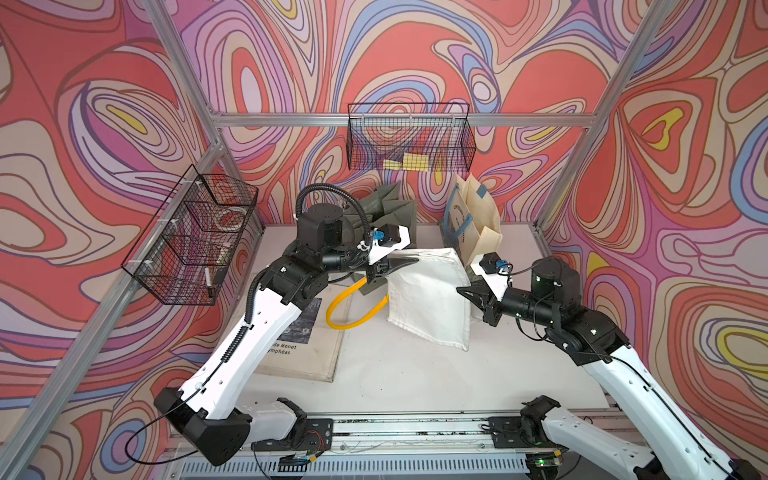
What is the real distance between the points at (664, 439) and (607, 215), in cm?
68.2
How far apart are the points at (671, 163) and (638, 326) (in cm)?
41.7
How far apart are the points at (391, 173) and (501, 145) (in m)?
0.394
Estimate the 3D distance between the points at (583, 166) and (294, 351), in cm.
112.1
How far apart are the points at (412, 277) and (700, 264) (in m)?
0.613
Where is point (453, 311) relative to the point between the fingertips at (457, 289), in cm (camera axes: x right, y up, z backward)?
0.0, -5.4, -3.0
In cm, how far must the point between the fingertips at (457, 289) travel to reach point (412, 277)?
11.2
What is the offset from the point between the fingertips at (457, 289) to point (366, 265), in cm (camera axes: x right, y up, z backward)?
-19.4, 6.0, 12.4
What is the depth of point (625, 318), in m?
0.822
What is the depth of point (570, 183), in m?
1.079
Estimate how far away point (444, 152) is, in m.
1.037
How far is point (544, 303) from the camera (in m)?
0.503
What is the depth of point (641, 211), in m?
0.767
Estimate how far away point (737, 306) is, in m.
0.559
